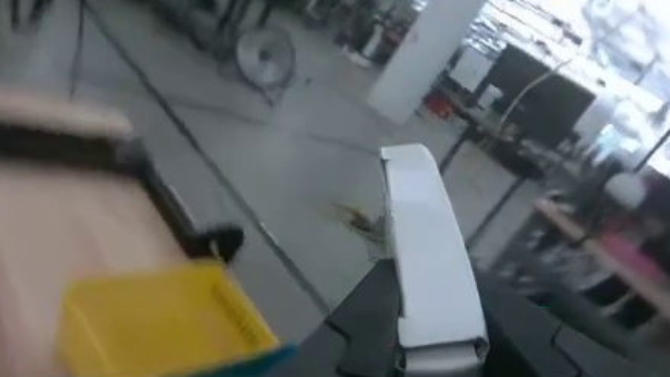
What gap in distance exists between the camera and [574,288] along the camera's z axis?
114.35 inches

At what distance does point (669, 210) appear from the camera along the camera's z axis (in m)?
3.06

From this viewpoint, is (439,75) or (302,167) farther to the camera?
(439,75)

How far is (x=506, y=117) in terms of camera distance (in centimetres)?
359.6

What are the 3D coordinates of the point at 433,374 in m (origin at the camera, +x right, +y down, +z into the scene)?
(0.015, 0.028, 0.073)

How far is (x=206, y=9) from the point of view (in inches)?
191.61

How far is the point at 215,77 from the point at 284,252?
2.28m

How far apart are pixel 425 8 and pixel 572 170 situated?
6.449ft

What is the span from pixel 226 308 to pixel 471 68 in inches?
157.77

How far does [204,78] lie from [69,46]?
3.742 feet

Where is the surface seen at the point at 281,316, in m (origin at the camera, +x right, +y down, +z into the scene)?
(-0.220, 0.538, 2.117)

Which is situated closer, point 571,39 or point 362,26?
point 571,39

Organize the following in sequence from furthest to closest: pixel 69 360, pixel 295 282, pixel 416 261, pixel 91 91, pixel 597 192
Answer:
pixel 597 192, pixel 91 91, pixel 295 282, pixel 69 360, pixel 416 261

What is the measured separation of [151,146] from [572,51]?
10.104ft

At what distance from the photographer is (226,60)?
462.0 cm

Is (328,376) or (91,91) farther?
(91,91)

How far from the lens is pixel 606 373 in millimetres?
57

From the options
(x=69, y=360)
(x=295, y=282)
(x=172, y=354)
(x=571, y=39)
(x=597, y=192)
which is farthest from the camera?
(x=571, y=39)

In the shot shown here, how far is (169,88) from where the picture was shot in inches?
139.34

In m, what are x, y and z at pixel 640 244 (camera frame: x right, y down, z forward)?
(2.013, 0.369, 3.107)

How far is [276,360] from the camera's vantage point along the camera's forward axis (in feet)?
1.45

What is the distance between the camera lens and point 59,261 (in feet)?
1.60

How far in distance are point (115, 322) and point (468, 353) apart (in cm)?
43.9
